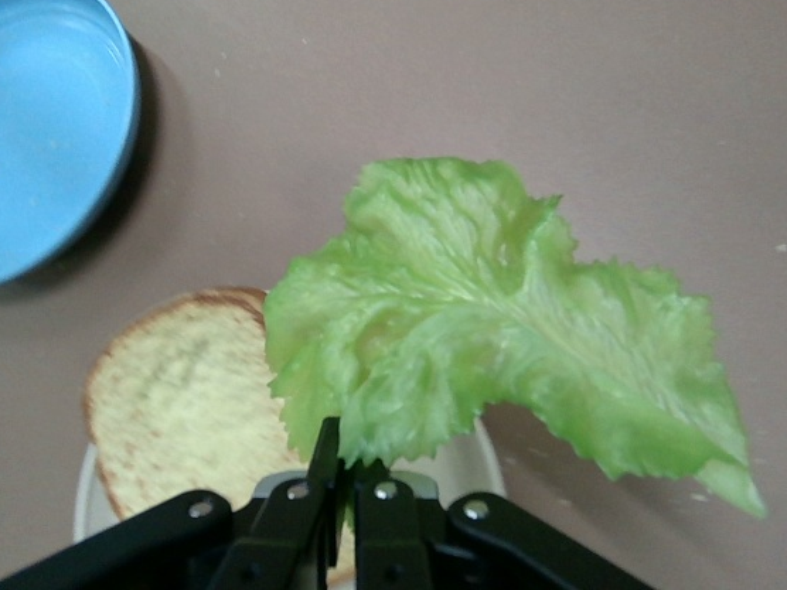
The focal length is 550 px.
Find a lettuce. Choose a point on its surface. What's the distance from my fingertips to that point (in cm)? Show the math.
Where the fingertips would meet: at (358, 452), depth ≈ 16.4 cm
Lettuce: at (452, 303), depth ≈ 15.5 cm
Forward = object depth − fingertip depth = 15.5 − 16.4 = -0.9 cm
Right of the fingertips ≈ 2.7 cm
Down from the fingertips ≈ -4.5 cm
Straight-line distance = √(forward² + right² + down²) = √((-0.9)² + 2.7² + (-4.5)²) = 5.3 cm
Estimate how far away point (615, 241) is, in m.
0.25
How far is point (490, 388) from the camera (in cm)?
14.3
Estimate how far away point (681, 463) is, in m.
0.13
